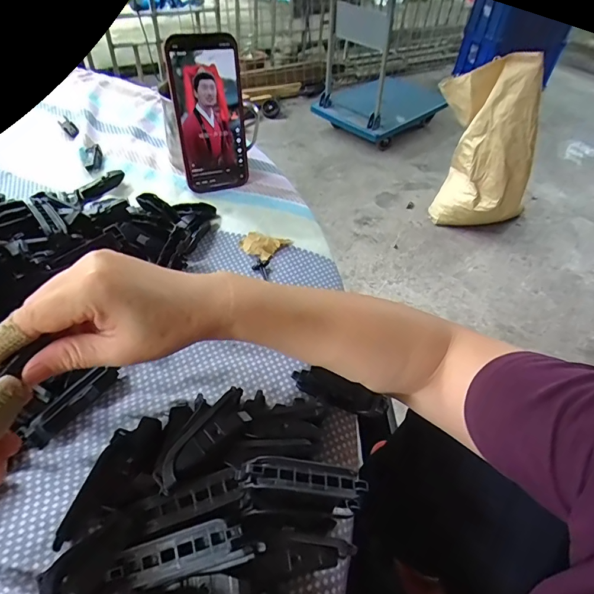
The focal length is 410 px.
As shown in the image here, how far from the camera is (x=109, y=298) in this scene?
0.216 metres

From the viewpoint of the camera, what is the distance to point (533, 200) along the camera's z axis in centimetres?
202.2

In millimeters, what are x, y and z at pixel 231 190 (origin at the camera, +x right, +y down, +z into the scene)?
(-81, -131, 505)

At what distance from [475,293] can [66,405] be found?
1.538 meters

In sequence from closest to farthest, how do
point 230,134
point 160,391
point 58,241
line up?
point 160,391
point 58,241
point 230,134

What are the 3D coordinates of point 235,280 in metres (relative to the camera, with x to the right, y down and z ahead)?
(-0.041, -0.011, 0.270)

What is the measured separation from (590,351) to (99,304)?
1651 millimetres

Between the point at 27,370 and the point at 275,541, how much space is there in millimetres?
167

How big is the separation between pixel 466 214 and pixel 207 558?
73.02 inches

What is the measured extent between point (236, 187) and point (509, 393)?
381 millimetres

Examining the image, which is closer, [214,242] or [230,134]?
[214,242]

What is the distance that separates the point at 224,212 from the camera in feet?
1.532

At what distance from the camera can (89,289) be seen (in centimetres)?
21.3

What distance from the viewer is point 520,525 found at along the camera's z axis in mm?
372

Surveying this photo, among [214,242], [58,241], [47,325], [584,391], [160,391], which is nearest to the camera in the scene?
[47,325]

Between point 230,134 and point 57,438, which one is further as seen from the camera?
point 230,134

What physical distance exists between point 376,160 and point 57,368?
2253 mm

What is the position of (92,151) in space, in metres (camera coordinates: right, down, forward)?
(-0.259, -0.185, 0.518)

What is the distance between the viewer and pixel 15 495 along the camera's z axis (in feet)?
0.851

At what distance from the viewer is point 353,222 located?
1.842 metres

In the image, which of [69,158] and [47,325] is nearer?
[47,325]

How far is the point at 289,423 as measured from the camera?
0.271 metres

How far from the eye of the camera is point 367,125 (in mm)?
2203
